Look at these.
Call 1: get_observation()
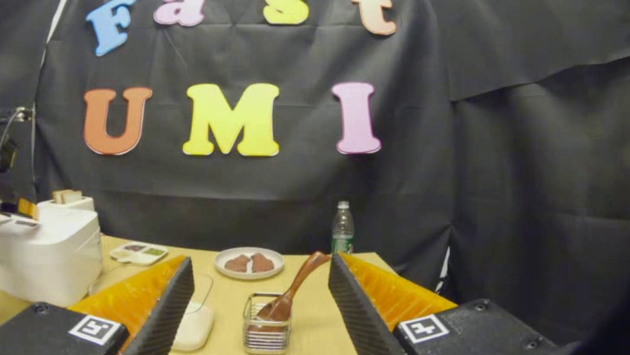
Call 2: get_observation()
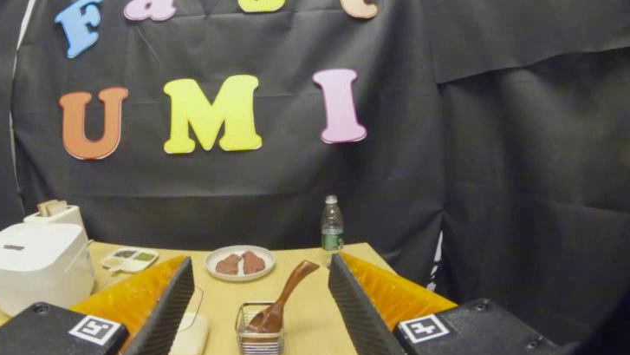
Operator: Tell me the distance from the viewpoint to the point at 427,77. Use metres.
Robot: Approximately 0.958 metres.
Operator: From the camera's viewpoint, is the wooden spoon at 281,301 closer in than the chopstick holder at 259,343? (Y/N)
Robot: N
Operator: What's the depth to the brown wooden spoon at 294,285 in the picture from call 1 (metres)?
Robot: The camera is 0.400 metres from the brown wooden spoon at 294,285 in the picture from call 1.
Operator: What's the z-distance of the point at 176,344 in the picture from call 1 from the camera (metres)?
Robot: Maybe 0.314 metres.
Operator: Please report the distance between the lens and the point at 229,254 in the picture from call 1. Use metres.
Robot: Around 0.775 metres.
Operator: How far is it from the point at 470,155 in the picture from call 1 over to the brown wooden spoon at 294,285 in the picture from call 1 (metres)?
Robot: Roughly 0.860 metres in a straight line.
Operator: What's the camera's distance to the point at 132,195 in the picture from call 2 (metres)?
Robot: I'd say 0.826 metres.
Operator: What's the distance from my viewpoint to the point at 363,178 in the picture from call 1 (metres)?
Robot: It's 0.984 metres away.
